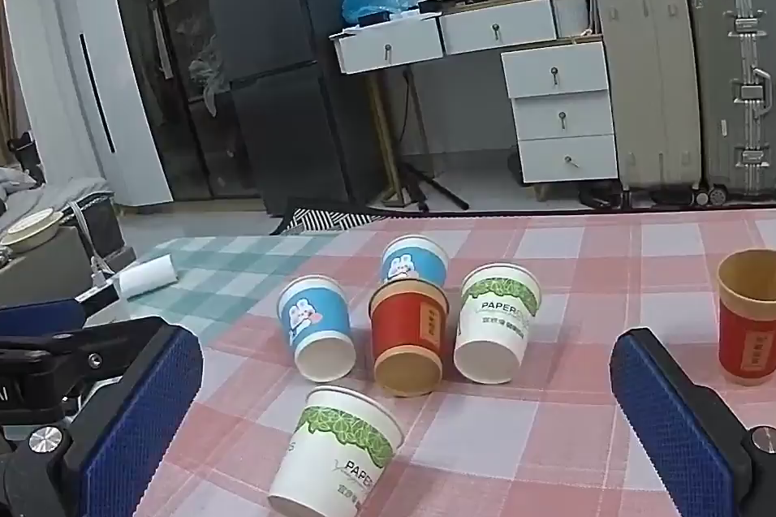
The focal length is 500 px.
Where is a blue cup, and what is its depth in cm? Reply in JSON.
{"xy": [312, 303], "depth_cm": 44.9}
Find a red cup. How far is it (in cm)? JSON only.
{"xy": [759, 285], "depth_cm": 31.0}
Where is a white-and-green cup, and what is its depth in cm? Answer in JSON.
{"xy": [344, 442], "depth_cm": 28.0}
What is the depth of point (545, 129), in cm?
168.0
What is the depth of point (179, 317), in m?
0.78
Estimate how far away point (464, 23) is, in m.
1.63
